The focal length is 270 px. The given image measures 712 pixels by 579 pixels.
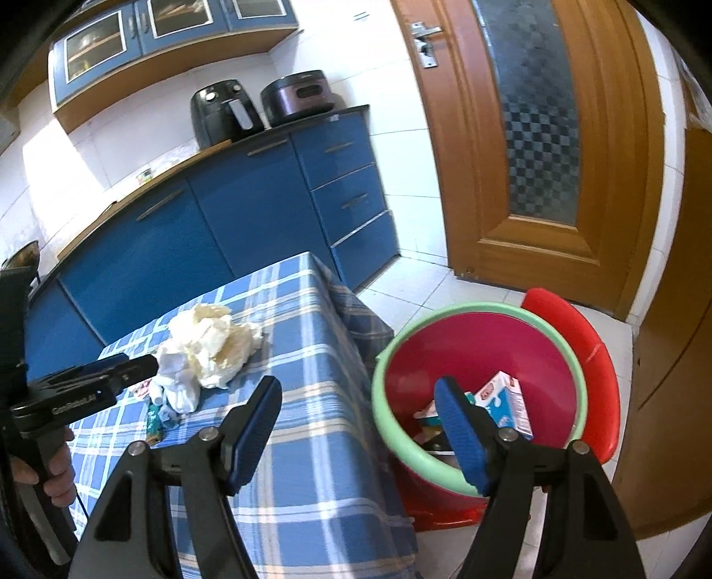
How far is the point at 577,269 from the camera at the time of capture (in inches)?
28.75

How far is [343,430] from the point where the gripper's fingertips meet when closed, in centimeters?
8.7

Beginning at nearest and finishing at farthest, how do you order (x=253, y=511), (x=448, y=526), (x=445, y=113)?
1. (x=253, y=511)
2. (x=448, y=526)
3. (x=445, y=113)

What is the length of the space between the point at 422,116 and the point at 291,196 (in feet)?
1.892

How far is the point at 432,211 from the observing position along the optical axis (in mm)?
1101

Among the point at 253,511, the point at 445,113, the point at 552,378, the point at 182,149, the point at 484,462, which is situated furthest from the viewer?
the point at 182,149

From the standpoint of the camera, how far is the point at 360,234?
1142 mm

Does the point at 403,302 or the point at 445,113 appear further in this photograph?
the point at 403,302

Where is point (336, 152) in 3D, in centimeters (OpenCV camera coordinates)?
(-7.7, -59.9, 92.5)

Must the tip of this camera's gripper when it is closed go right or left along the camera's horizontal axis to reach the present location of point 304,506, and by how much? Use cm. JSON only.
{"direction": "left", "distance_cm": 3.7}

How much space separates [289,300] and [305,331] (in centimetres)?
7.0

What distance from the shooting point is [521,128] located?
1.911 feet

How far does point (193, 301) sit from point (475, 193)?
0.900m

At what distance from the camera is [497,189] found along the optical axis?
76.9 centimetres

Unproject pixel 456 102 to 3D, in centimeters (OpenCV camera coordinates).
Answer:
(31.6, -64.9, 63.3)

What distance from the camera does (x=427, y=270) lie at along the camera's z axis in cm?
124.2

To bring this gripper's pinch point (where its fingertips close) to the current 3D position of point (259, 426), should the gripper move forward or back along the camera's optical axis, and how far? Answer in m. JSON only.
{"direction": "back", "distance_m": 0.044}

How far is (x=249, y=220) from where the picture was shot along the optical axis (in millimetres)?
778

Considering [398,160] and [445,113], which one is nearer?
[445,113]

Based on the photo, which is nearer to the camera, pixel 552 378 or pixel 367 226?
pixel 552 378

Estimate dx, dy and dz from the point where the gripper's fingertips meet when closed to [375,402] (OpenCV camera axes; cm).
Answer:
(1.7, 5.1, 11.5)

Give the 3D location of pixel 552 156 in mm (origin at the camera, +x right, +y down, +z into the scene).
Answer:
(603, -468, 582)

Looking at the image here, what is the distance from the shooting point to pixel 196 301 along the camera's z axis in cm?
42.1

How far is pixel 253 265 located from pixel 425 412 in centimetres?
69.0

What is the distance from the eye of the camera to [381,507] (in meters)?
0.174

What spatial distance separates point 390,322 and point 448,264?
38.1 cm

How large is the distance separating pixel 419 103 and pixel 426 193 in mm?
391
